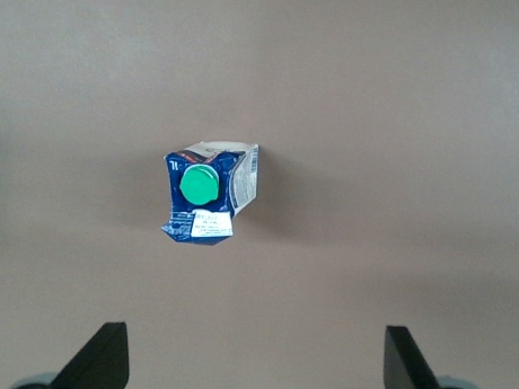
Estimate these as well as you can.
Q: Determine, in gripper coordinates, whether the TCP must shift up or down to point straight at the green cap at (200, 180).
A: up
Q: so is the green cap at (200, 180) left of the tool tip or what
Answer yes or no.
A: yes
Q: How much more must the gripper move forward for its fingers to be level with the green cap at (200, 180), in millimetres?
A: 202 millimetres
